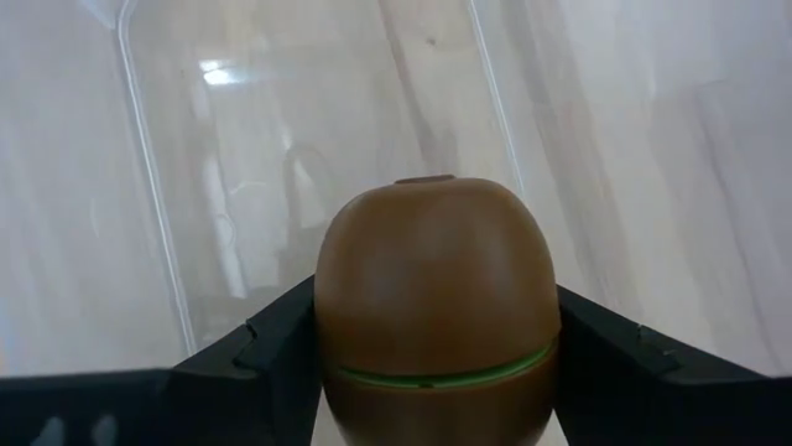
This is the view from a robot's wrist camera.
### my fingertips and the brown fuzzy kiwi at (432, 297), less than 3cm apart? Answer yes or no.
no

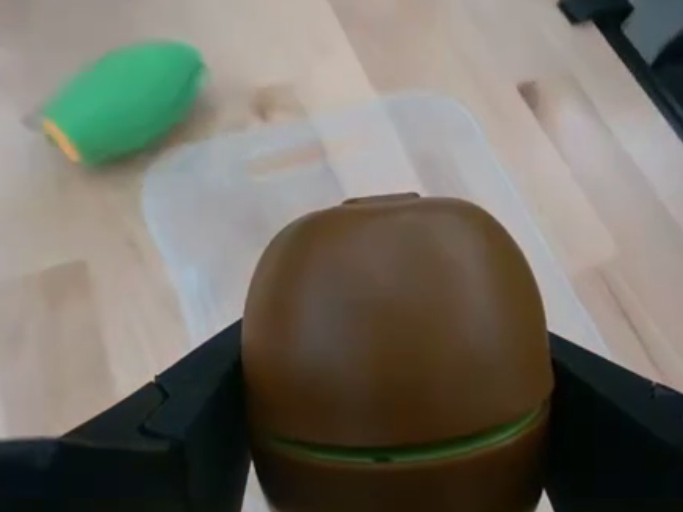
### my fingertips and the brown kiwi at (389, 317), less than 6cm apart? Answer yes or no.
yes

